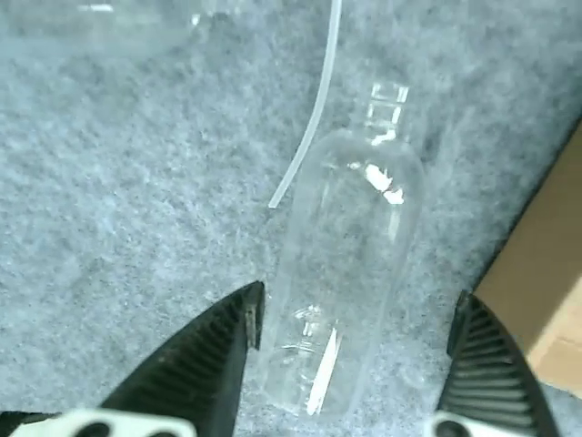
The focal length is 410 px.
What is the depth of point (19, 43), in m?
0.132
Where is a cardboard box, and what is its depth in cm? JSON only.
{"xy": [530, 286], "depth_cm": 13.7}
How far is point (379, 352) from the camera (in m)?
0.176
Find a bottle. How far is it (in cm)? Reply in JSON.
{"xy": [360, 182], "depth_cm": 15.2}
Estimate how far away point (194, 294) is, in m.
0.164
